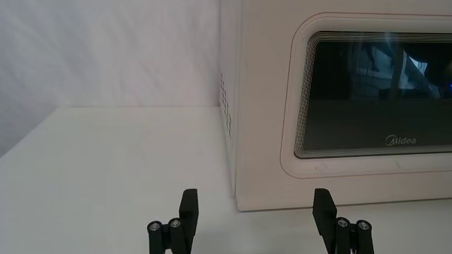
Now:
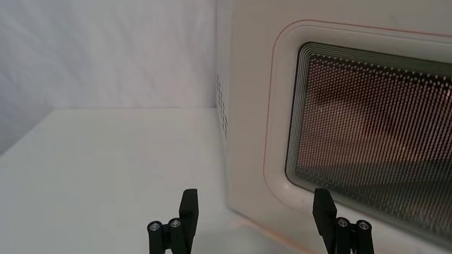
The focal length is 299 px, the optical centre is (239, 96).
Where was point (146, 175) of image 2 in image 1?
[149, 173]
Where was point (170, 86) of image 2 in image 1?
[172, 85]
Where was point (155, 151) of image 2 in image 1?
[157, 149]
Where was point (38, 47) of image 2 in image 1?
[41, 45]
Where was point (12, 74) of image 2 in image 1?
[15, 72]
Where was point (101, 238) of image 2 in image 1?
[104, 235]
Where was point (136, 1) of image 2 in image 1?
out of view
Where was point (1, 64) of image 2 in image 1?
[4, 62]
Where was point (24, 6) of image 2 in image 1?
[27, 4]
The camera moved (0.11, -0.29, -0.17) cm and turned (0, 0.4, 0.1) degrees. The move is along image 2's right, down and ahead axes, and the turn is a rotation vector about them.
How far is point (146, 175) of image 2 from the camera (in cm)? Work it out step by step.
Same point in image 1: (149, 173)
Lens distortion: small
Without the rotation = (149, 173) rotated by (0, -0.4, -0.1) degrees = (147, 173)
Disparity in y = 173 - 175 = -2 px, too small to triangulate
Depth ~ 37.7 cm
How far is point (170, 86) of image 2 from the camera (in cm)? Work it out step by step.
Same point in image 1: (172, 85)
Lens distortion: small
Without the rotation = (172, 85) rotated by (0, -0.4, -0.1) degrees = (170, 85)
Disparity in y = 85 - 86 = -1 px, too small to triangulate
Depth ~ 56.1 cm
